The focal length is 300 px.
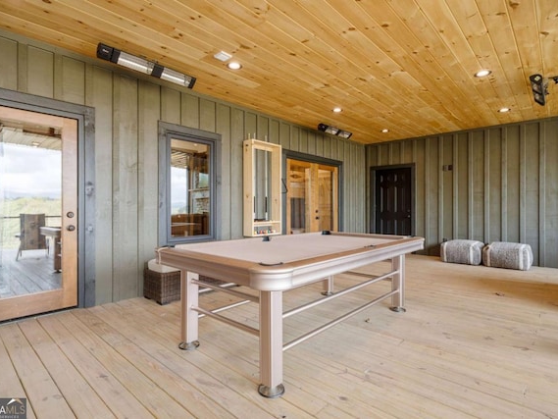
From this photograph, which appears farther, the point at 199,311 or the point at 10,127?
the point at 10,127

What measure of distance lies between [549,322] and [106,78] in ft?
17.8

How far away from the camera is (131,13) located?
260 centimetres

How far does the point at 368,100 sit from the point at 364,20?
7.14ft

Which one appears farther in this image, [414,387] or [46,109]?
[46,109]

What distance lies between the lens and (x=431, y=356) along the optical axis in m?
2.30

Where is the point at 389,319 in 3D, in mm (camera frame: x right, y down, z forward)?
(1122, 1112, 3069)

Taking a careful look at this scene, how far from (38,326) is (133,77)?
2.95 meters

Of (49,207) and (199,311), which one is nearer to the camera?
(199,311)

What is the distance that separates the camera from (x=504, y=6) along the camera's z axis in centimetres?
251

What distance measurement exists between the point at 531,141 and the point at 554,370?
17.9ft

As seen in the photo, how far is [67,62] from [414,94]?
4.48 m

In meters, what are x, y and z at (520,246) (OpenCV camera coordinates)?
(4.41, 0.68, 5.55)

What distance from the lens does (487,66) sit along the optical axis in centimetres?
360

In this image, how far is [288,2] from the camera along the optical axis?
2.47m

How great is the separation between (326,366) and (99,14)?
3.41m

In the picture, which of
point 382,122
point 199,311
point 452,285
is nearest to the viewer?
point 199,311

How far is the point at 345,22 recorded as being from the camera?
8.95 feet

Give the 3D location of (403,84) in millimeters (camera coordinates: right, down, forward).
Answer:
(1703, -1701, 4145)

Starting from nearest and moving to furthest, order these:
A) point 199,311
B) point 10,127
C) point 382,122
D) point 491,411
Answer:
point 491,411 < point 199,311 < point 10,127 < point 382,122

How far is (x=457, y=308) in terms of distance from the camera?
11.2 ft

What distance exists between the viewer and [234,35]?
2961 millimetres

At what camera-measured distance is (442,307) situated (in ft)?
11.3
